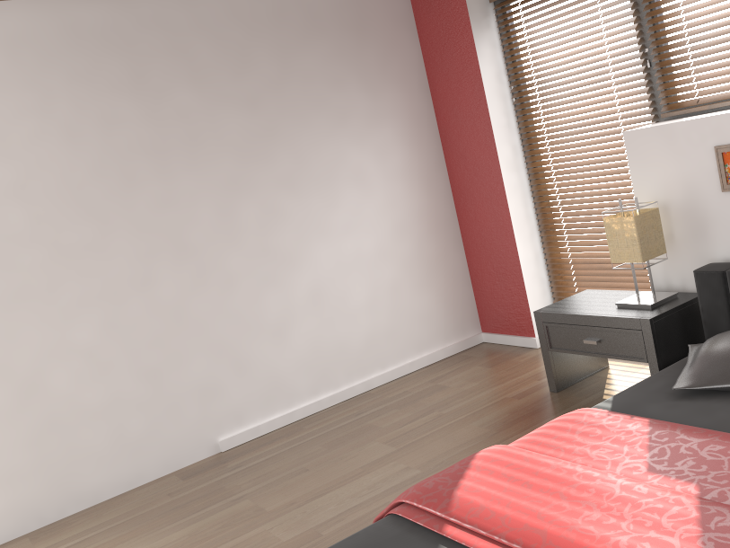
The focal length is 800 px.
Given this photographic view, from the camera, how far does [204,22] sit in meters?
4.23

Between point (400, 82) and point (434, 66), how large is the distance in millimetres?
235

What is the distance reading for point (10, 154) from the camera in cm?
373

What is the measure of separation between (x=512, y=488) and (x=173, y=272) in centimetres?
243

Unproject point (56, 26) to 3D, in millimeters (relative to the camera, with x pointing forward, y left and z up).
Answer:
(3834, 1493, 1196)

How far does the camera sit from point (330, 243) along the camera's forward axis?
183 inches

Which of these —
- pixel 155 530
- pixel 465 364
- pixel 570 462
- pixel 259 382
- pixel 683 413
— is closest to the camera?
pixel 570 462

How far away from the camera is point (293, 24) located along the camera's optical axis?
451 centimetres

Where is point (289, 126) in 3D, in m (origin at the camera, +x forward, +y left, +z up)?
(4.50, 0.43, 0.84)

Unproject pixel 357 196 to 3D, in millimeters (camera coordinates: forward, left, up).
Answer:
(4743, 43, 464)

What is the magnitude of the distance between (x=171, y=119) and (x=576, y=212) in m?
2.29

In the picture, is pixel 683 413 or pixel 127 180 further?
pixel 127 180

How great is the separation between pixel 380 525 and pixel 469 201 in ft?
9.71

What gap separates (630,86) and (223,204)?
2207mm

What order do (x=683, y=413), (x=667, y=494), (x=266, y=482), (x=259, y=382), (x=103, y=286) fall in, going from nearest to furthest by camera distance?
1. (x=667, y=494)
2. (x=683, y=413)
3. (x=266, y=482)
4. (x=103, y=286)
5. (x=259, y=382)

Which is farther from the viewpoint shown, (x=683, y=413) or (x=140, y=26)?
(x=140, y=26)

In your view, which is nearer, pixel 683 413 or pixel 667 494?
pixel 667 494

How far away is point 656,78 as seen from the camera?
153 inches

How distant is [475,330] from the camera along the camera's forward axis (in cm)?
523

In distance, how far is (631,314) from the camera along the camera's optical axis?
3508mm

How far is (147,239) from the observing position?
4082 millimetres

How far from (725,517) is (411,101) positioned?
3529mm

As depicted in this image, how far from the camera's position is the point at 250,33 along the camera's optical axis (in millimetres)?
4369
